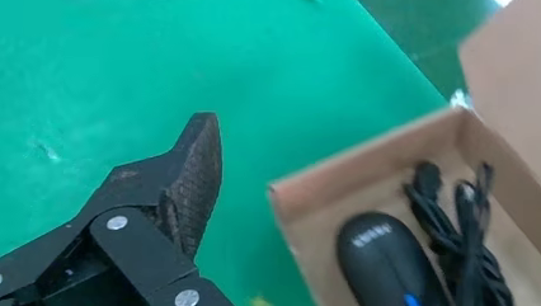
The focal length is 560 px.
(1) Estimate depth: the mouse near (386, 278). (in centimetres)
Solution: 38.4cm
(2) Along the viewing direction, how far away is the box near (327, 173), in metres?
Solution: 0.432m
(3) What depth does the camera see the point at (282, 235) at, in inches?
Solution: 18.2in
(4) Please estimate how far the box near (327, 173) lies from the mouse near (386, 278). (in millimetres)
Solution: 93mm
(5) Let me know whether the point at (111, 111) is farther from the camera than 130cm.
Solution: no
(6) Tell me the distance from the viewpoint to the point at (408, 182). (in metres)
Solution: 0.465m
